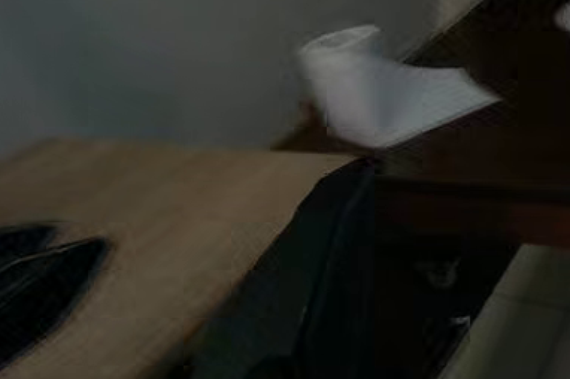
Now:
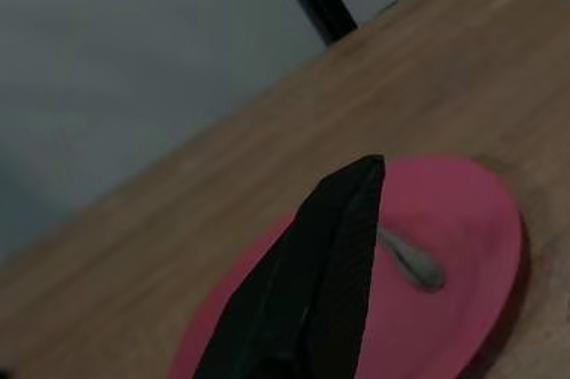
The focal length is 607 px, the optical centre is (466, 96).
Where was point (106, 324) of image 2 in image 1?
out of view
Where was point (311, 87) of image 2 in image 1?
out of view
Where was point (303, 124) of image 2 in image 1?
out of view
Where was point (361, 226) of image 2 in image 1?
on the gripper
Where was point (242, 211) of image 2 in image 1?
out of view
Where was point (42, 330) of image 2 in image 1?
out of view
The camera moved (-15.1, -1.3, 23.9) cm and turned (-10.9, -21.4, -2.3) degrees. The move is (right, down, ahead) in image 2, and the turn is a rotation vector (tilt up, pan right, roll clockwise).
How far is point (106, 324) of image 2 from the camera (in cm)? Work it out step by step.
Match in image 1: out of view, so can't triangulate
Depth ≈ 43.6 cm
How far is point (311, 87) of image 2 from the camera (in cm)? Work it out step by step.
Match in image 1: out of view, so can't triangulate
Depth ≈ 67.4 cm
